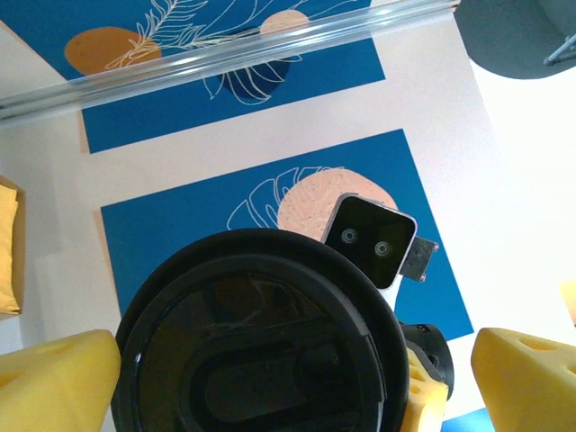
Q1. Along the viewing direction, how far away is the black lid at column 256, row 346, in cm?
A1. 8.5 cm

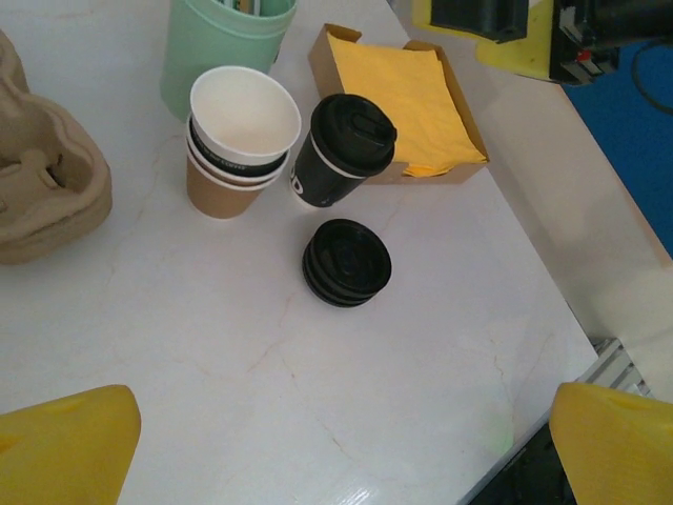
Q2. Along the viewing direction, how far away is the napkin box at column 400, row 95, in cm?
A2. 56.8 cm

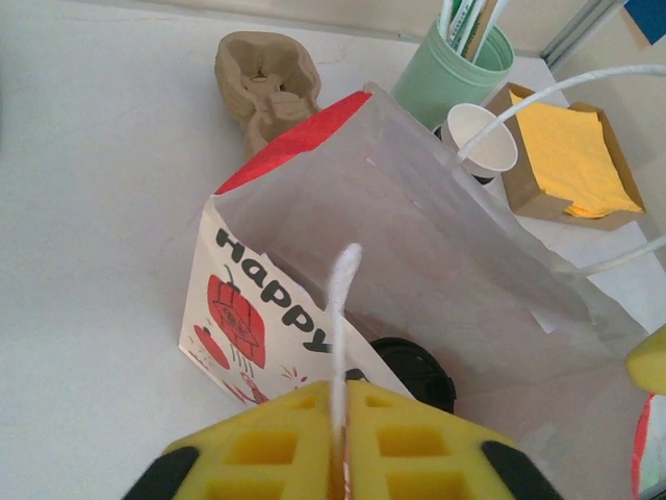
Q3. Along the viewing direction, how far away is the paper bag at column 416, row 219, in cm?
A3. 25.8 cm

